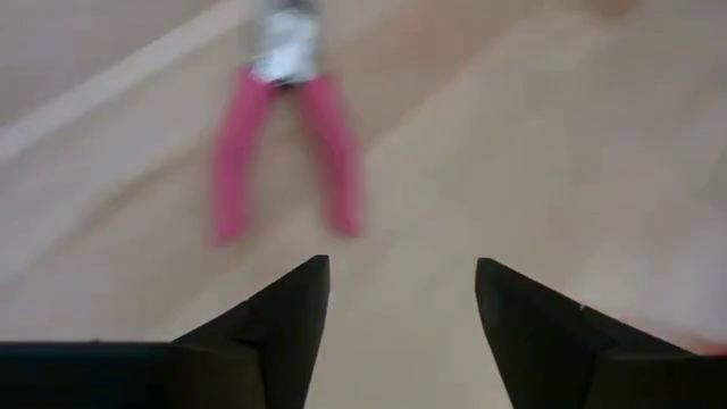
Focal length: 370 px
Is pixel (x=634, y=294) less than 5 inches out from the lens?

no

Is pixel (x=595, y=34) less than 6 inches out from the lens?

no

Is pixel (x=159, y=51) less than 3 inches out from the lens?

no

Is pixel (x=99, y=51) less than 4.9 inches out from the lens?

no

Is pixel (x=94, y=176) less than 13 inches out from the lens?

yes

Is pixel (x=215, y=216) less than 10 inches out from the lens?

yes

